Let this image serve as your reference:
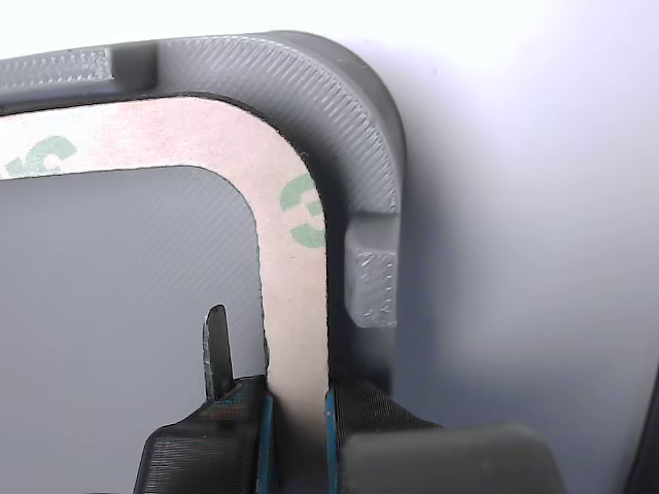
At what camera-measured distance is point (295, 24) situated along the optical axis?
163 millimetres

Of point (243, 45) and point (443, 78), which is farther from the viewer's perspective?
point (443, 78)

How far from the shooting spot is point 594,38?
0.512 ft

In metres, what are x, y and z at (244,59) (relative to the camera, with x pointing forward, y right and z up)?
(0.115, -0.016, 0.035)

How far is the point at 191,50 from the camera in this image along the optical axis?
0.115 metres

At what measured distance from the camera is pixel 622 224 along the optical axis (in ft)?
0.562

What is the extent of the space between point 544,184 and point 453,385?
0.061m

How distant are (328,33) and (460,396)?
0.103 m

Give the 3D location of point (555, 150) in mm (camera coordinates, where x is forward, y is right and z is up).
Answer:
(167, 53, 28)

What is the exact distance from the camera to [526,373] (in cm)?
18.8

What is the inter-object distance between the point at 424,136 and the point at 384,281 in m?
0.075

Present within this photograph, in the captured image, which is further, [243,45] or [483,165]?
[483,165]

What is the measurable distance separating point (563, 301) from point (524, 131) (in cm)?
4.7

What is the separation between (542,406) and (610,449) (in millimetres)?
30

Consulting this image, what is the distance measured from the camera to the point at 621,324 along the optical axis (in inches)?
7.11

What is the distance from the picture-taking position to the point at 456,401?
0.193 m

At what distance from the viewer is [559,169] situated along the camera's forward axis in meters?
0.168

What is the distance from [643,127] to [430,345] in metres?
0.082

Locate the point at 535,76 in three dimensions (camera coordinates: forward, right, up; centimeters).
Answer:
(16.1, 4.7, 4.5)

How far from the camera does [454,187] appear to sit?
0.567 feet
